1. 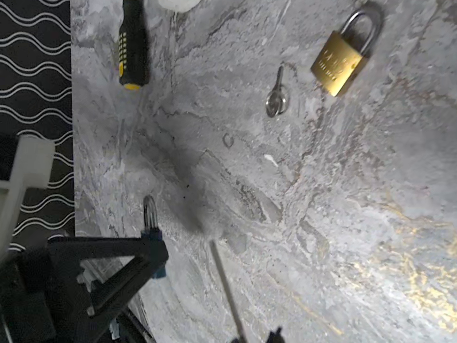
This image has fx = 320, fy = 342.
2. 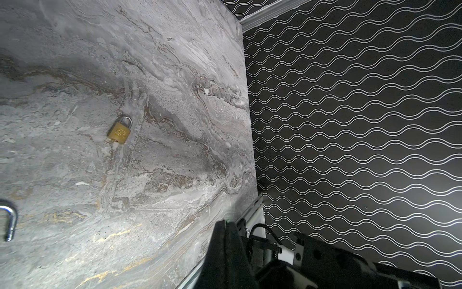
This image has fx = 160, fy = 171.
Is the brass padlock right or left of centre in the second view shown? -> left
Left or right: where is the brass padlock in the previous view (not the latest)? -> right
